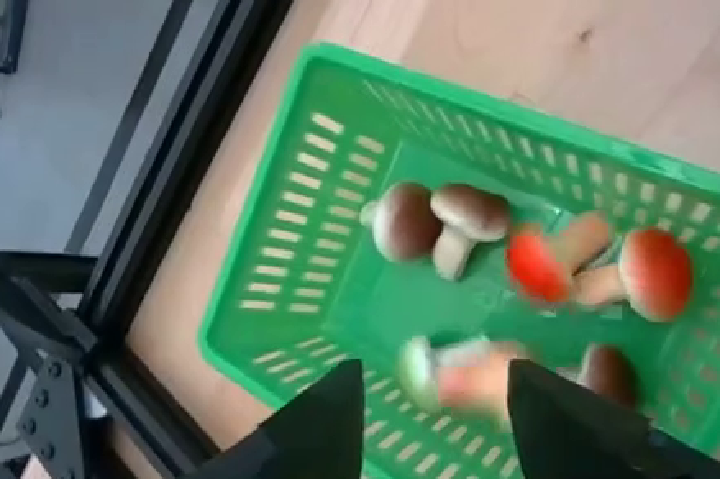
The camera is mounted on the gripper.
Tell the distance of the fingers tips to the green basket seen at column 305, row 215. Measure in cm.
10.9 cm
